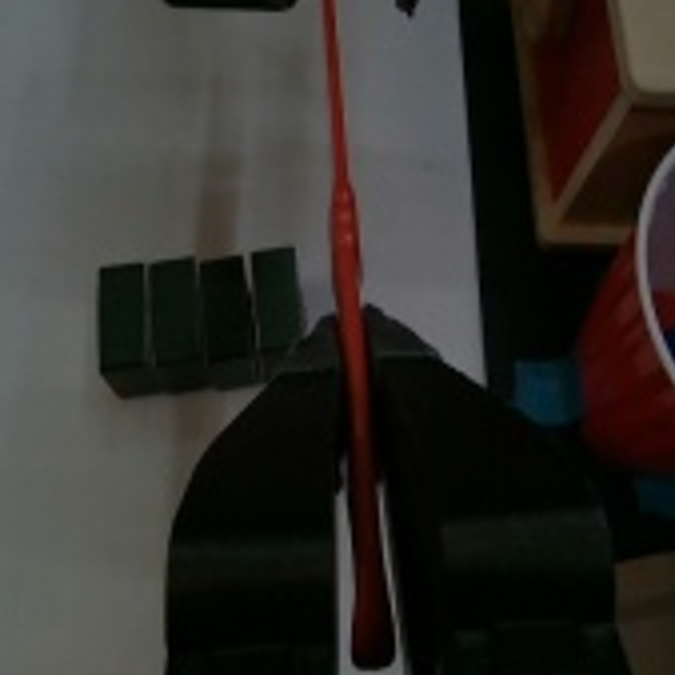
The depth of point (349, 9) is 373 millimeters.
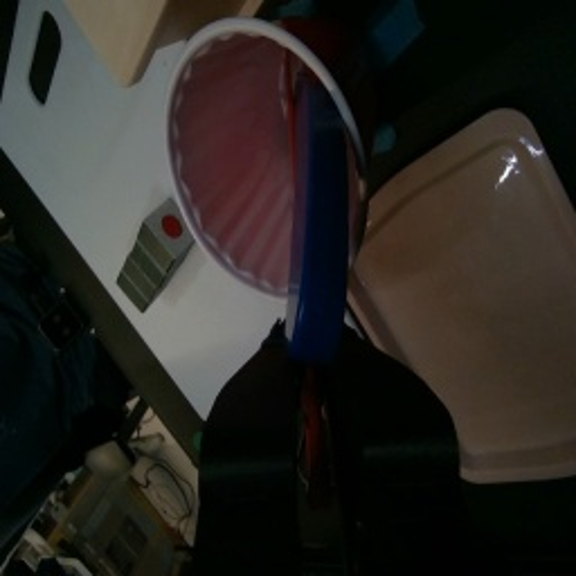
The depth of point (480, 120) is 205 millimeters.
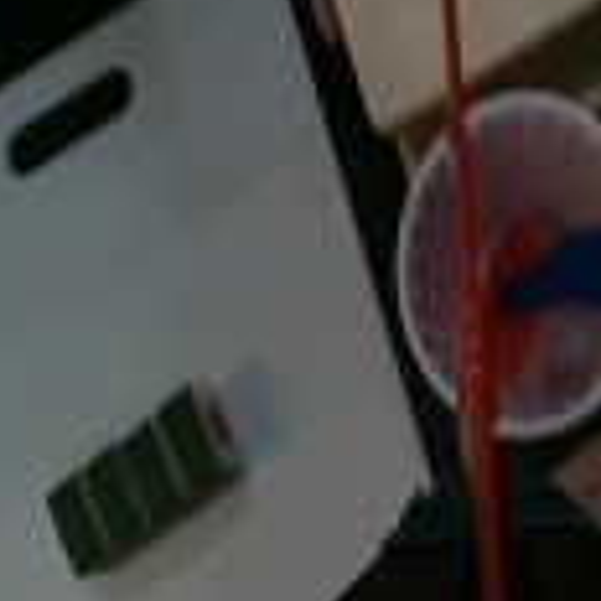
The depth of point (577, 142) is 340 millimeters.
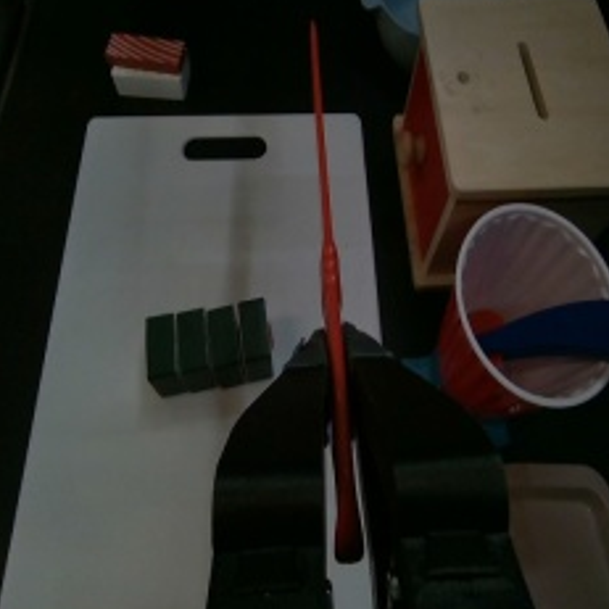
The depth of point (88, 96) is 443 millimeters.
